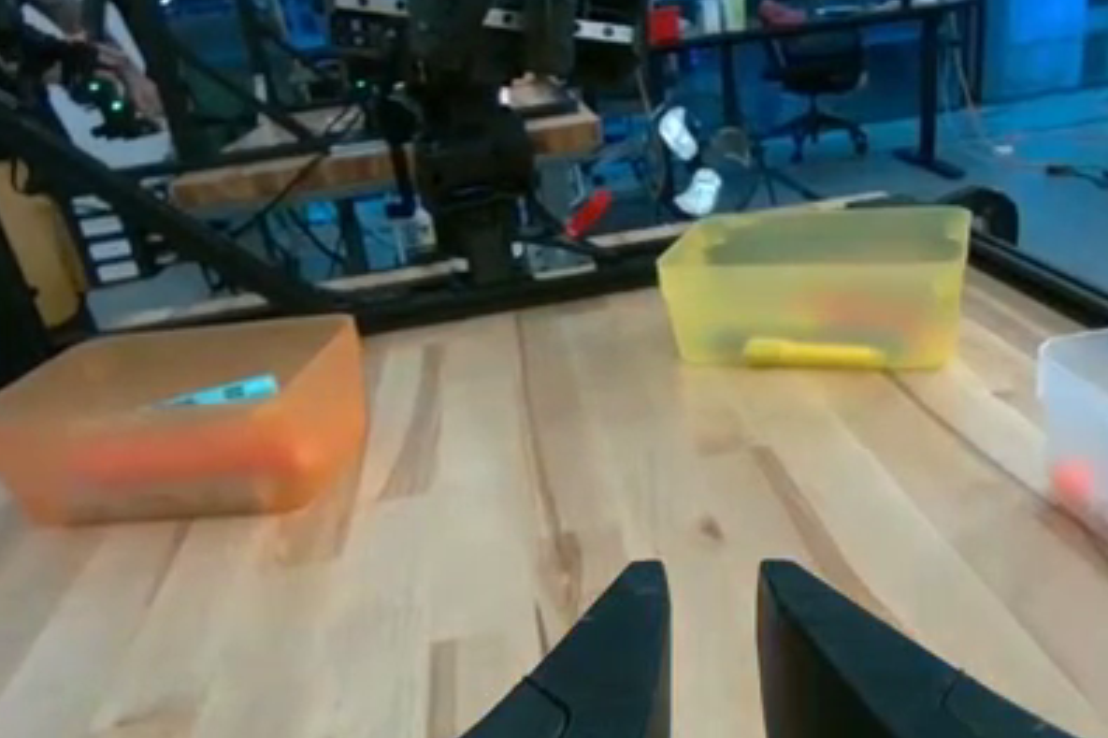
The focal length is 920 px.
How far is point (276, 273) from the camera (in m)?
0.694
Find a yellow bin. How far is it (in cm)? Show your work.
Pixel: (817, 287)
Opposite edges: (660, 286), (960, 286)
Size in pixels = 960 - 660 = 300 px
Real size: about 17.7 cm
Depth = focal length * real size / size in pixels = 920 * 17.7 / 300 = 54.3 cm
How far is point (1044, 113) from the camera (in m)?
5.315
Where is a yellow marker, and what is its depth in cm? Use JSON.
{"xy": [767, 349], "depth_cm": 56.6}
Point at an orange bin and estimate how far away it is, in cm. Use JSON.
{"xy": [99, 450], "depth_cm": 46.9}
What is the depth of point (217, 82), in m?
1.792
